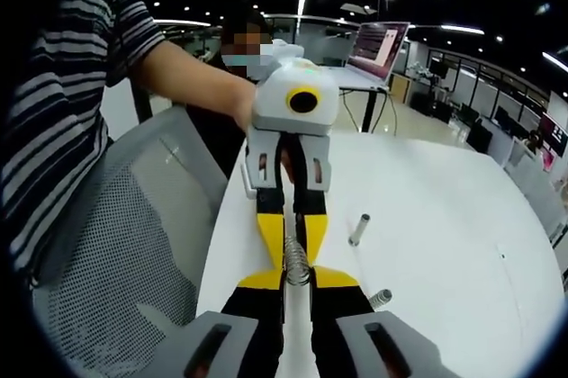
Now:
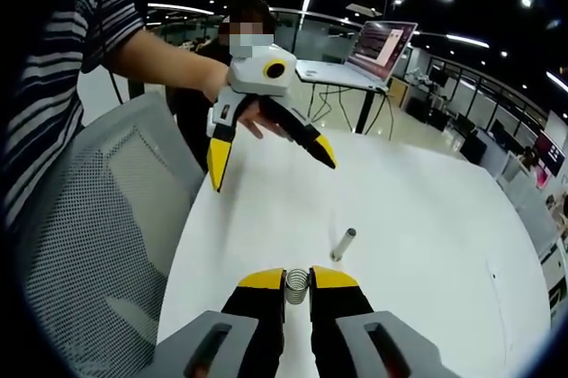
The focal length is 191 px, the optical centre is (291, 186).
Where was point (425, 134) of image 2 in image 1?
[430, 127]
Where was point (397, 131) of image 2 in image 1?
[402, 126]
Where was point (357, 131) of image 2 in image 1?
[364, 130]
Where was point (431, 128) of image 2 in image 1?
[436, 120]
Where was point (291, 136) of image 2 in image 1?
moved
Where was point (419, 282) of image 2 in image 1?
[432, 264]
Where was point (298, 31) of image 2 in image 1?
[296, 35]
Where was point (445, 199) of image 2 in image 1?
[452, 187]
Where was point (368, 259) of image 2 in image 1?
[384, 246]
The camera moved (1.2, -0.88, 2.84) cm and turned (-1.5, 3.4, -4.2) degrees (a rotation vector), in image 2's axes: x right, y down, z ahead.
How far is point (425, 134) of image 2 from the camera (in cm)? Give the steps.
In image 1: (430, 127)
Lens distortion: too large to triangulate
Depth ≈ 312.2 cm
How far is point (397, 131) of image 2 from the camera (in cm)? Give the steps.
In image 1: (402, 126)
Lens distortion: too large to triangulate
Depth ≈ 280.7 cm
